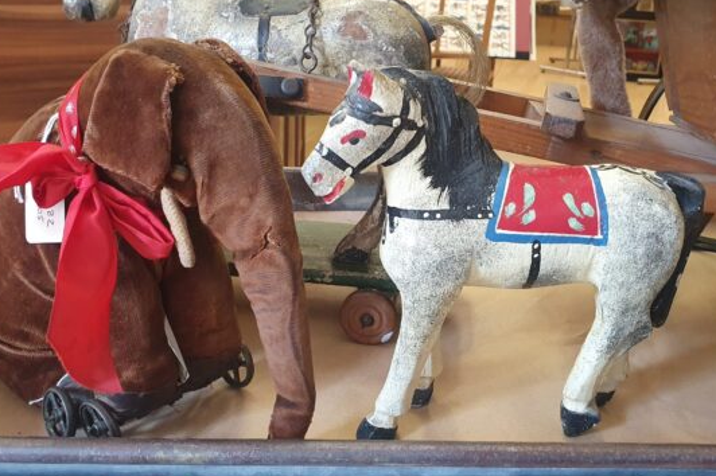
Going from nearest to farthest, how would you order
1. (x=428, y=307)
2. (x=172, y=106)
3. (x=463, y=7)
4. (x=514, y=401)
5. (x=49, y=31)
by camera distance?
(x=172, y=106) → (x=428, y=307) → (x=514, y=401) → (x=49, y=31) → (x=463, y=7)

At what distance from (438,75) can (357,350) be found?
480 millimetres

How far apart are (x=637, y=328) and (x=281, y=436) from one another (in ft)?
1.38

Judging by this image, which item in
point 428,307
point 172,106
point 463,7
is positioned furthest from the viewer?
point 463,7

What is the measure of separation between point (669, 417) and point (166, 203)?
28.7 inches

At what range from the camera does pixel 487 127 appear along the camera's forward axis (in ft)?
3.32

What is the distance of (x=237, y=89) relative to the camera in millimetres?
689

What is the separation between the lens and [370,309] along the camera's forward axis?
1.11 metres

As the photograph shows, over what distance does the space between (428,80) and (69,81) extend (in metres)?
0.88

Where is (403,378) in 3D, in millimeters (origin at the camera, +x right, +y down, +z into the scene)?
(51, 160, 851)

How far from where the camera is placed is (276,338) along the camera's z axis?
0.72 metres

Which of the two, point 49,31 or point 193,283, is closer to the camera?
point 193,283

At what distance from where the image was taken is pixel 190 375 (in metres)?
0.90

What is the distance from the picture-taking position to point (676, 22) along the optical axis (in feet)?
3.73

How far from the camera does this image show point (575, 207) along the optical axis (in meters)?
0.80

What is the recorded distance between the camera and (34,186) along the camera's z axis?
27.4 inches

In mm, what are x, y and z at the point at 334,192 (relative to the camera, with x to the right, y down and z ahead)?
(-24, -46, 760)

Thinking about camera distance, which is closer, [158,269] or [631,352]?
[158,269]

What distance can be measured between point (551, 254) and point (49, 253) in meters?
0.54

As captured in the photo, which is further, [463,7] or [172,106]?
[463,7]

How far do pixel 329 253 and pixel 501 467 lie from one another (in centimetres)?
61

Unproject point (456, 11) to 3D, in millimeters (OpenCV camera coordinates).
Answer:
(268, -616, 2050)

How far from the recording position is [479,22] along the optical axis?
80.2 inches
